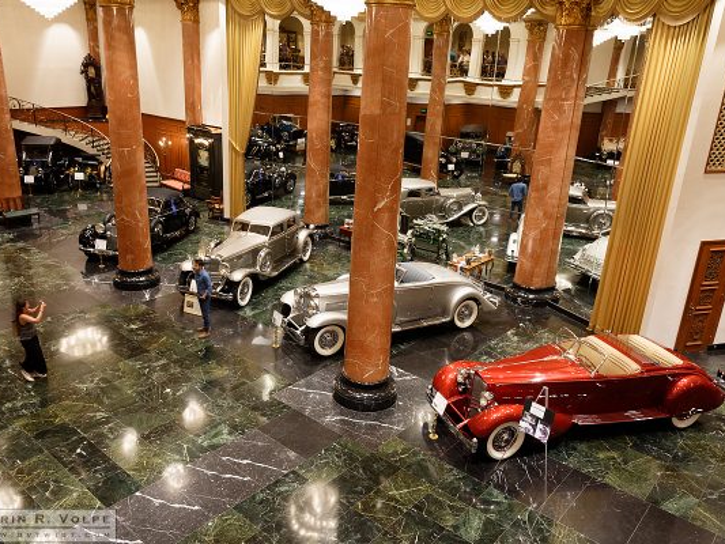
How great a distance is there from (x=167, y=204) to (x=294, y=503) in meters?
9.32

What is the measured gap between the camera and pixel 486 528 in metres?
5.69

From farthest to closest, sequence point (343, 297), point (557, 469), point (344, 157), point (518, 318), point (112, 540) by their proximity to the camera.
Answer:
1. point (344, 157)
2. point (518, 318)
3. point (343, 297)
4. point (557, 469)
5. point (112, 540)

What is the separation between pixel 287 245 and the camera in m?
12.0

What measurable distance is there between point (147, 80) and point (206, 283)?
1289 centimetres

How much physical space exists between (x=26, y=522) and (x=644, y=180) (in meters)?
8.91

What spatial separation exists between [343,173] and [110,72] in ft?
29.1

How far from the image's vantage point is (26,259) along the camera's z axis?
12.1 meters

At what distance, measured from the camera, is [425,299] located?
9.39 meters

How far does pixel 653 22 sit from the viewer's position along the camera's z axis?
8.74 metres

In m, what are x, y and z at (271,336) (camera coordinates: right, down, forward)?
(-1.44, 1.02, 9.38)

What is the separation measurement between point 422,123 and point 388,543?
2362 centimetres

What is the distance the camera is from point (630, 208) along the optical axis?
363 inches

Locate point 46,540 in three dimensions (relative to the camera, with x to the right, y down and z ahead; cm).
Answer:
(-281, 239, 523)

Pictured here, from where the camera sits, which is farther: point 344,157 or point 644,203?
point 344,157

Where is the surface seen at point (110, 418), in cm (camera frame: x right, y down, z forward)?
(-301, 175, 703)

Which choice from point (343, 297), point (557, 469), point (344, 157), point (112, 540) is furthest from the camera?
point (344, 157)

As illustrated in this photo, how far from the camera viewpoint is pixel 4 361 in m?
8.15

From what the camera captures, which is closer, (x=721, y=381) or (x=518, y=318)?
(x=721, y=381)

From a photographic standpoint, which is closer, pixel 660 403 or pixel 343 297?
pixel 660 403

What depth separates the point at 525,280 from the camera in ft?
36.6

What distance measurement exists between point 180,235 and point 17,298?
4.22m

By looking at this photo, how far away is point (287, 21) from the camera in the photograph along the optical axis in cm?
2788
